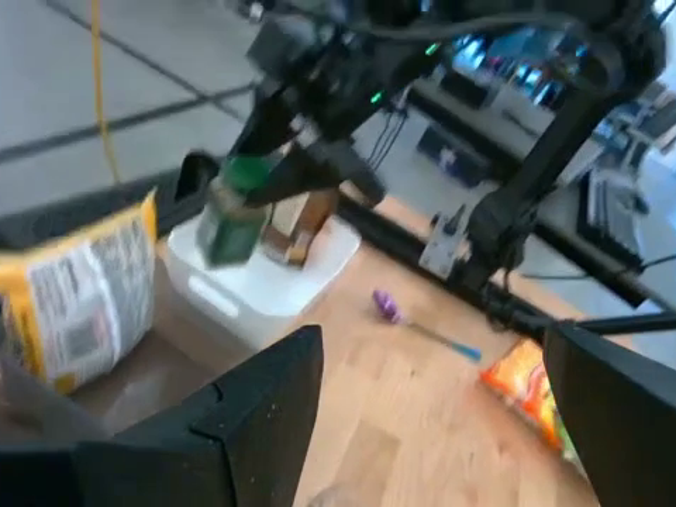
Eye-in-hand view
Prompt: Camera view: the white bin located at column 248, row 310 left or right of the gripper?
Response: left

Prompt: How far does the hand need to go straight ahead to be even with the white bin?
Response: approximately 10.8 inches

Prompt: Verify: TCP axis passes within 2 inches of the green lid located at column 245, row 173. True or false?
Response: false

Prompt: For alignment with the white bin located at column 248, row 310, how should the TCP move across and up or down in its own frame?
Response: 5.4 inches left / 5.1 inches down

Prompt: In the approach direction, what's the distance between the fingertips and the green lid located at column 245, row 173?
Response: approximately 11.0 inches

